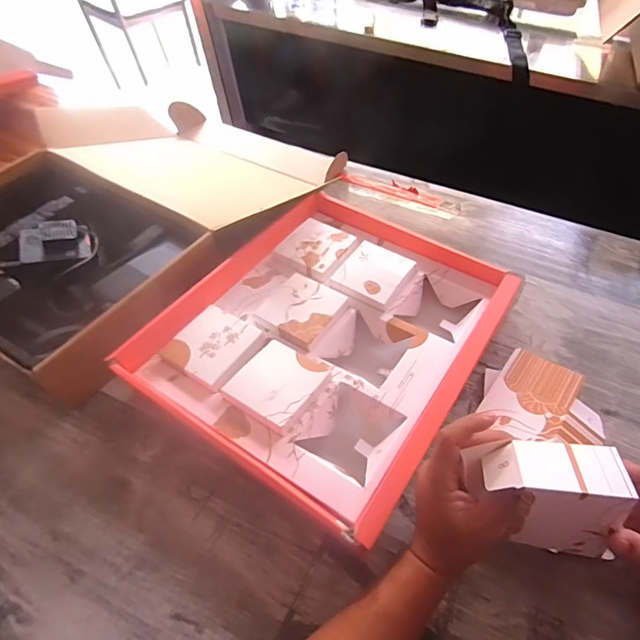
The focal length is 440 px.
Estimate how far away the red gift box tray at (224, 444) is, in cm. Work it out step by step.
Opposite edges: (119, 345), (396, 507)
Actual span ≈ 40.5 cm
Span in the image = √((396 − 119)² + (507 − 345)²) = 321 px
Distance = focal length × actual span ÷ span in the image = 440 × 40.5 ÷ 321 = 55.5 cm
